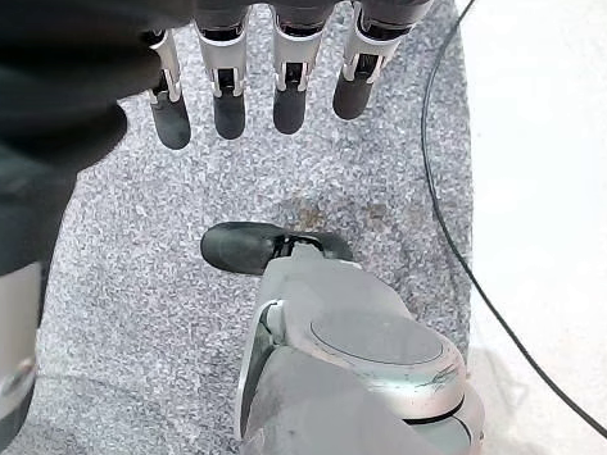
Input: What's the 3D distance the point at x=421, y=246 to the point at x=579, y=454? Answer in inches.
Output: 14.4 in
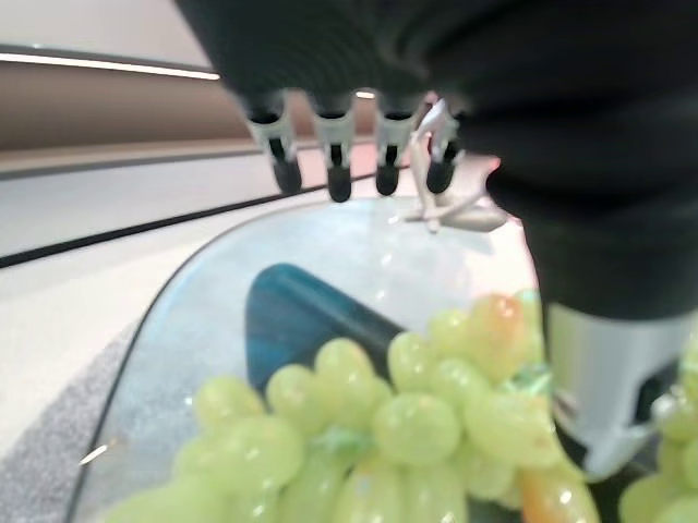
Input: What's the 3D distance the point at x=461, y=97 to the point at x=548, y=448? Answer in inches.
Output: 3.6 in
